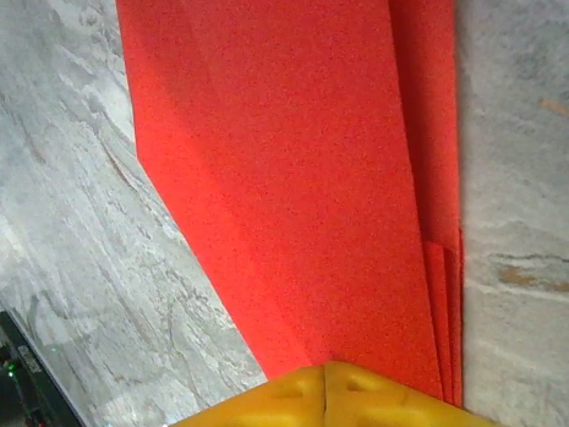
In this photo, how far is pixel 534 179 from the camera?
5.5cm

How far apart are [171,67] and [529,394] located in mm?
95

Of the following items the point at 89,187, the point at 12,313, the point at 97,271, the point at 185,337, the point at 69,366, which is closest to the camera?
the point at 185,337

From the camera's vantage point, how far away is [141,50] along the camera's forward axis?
0.391 feet

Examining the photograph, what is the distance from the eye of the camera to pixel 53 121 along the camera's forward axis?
0.20m

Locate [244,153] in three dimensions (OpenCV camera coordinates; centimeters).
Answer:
(-0.8, -1.2, 9.6)

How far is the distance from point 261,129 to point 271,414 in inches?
1.92

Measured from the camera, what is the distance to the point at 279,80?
0.265 ft

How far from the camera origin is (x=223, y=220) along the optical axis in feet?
0.36

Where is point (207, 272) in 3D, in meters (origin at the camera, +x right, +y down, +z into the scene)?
(-0.019, 0.015, 0.124)

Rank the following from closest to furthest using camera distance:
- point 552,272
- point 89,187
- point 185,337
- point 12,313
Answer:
point 552,272 → point 185,337 → point 89,187 → point 12,313

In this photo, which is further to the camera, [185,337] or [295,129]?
[185,337]

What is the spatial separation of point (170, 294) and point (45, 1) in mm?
109

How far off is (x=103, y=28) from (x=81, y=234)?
0.323 ft

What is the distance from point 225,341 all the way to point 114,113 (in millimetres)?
75

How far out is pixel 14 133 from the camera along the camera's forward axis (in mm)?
251

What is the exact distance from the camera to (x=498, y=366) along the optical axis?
65 millimetres

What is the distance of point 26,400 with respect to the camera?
37.1 centimetres

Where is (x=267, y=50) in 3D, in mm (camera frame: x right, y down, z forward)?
(-3, -28, 81)

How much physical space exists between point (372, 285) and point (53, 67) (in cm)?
15.5

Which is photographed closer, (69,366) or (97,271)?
(97,271)

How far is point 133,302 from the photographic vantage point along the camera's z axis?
176 millimetres
